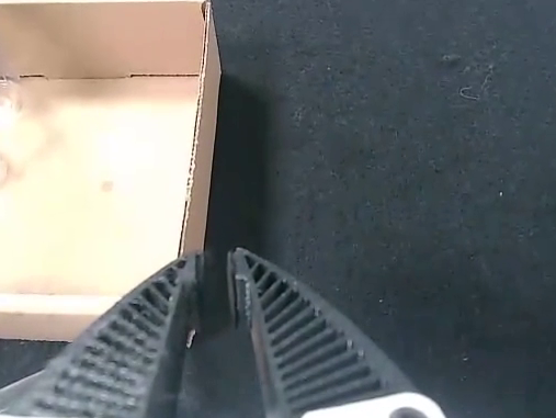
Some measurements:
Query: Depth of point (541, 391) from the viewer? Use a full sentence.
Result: Point (541, 391) is at a depth of 195 millimeters.
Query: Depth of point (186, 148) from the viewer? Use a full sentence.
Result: Point (186, 148) is at a depth of 244 millimeters.
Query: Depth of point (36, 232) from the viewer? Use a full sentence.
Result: Point (36, 232) is at a depth of 228 millimeters.
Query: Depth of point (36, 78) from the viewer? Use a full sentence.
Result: Point (36, 78) is at a depth of 269 millimeters.
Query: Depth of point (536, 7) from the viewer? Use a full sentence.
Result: Point (536, 7) is at a depth of 276 millimeters.
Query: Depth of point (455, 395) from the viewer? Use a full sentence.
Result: Point (455, 395) is at a depth of 195 millimeters.
